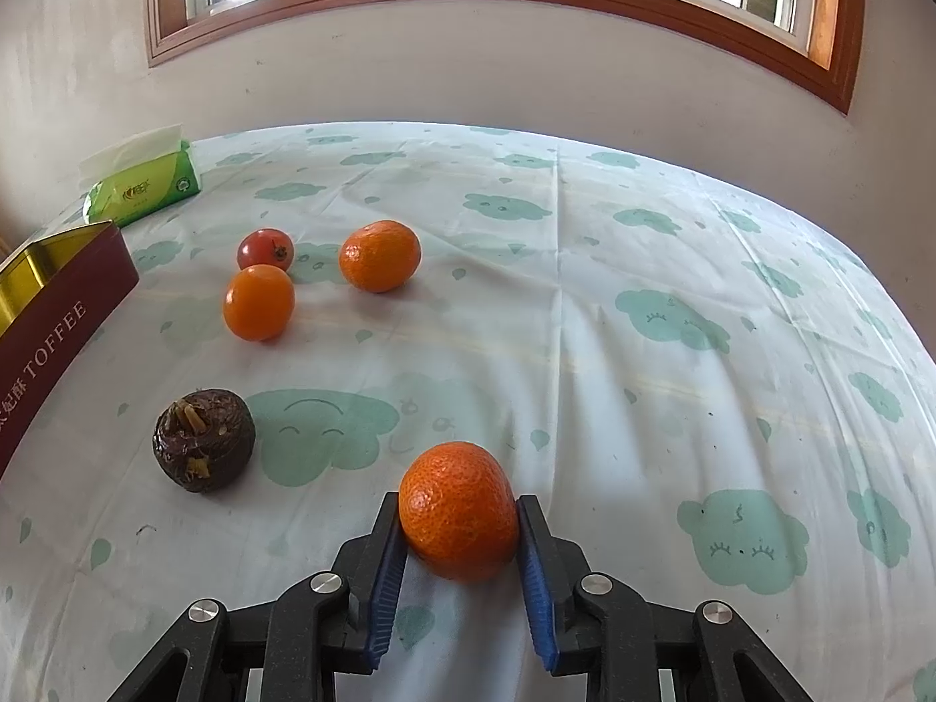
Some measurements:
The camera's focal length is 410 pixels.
If your gaze crosses the photo side to side and lands on the red tomato at [265, 249] later than the mandarin at [459, 509], which edge is it heading toward, left or right?
=> left
In a camera coordinate system whose z axis points into the scene, would the red tomato at [265, 249] sit at a higher z than the mandarin at [459, 509]?
=> yes
If something is placed just right of the mandarin at [459, 509] in the picture, is it on the side of the mandarin at [459, 509] that faces the red tomato at [265, 249]?
=> no
